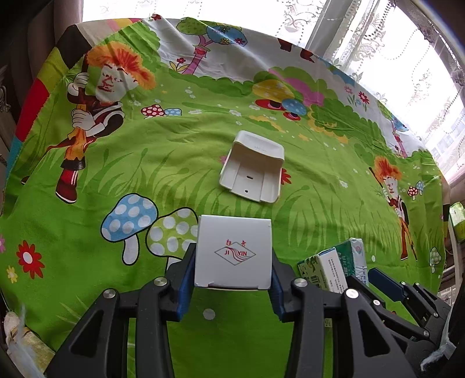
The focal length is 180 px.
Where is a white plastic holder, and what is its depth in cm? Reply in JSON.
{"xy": [250, 172], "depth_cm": 20.2}
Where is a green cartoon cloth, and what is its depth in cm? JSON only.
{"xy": [113, 177], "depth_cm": 15.4}
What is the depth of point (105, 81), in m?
0.162
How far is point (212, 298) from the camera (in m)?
0.129
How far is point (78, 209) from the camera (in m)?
0.125
